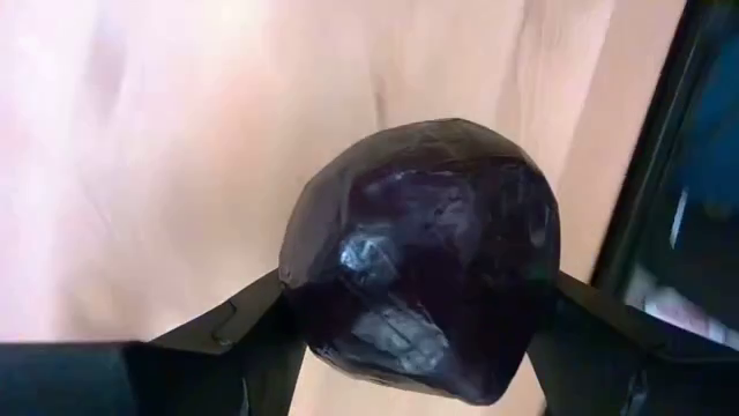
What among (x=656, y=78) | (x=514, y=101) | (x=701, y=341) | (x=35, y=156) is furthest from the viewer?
(x=656, y=78)

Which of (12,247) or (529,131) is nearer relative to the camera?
(12,247)

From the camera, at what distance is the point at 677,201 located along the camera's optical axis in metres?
0.204

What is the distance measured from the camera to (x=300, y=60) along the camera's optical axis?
5.01 inches

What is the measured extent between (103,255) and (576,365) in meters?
0.139

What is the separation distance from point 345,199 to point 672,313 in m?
0.256

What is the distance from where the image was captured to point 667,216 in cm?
20.5

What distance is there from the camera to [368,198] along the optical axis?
2.70 inches

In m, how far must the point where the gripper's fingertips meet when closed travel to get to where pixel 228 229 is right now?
0.068

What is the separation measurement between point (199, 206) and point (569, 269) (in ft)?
0.588

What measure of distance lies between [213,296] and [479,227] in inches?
4.32

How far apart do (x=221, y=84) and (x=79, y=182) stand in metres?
0.053

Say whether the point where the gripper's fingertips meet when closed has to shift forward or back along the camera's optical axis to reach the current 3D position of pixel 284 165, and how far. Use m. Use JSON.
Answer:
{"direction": "forward", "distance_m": 0.025}

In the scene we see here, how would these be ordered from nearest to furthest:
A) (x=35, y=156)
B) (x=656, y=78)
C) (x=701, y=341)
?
(x=701, y=341) → (x=35, y=156) → (x=656, y=78)

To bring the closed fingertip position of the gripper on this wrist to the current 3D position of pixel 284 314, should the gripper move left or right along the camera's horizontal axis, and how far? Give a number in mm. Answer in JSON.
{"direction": "left", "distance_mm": 29}

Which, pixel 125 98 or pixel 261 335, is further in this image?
pixel 125 98

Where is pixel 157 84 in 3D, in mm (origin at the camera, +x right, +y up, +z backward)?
(-67, 40, -116)

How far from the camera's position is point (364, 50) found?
133 millimetres

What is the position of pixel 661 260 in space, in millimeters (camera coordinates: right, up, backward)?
(166, -28, -213)

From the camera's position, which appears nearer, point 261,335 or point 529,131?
point 261,335

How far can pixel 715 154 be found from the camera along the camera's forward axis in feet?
0.661

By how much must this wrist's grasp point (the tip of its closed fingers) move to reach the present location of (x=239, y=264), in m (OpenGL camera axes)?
(-0.059, 0.000, -0.028)

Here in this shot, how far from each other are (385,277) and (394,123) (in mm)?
88

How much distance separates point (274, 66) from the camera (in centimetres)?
12.5

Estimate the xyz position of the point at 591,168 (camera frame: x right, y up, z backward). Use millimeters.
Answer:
(107, 22, -182)

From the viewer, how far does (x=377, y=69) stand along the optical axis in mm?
136

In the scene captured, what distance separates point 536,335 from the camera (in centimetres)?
8.6
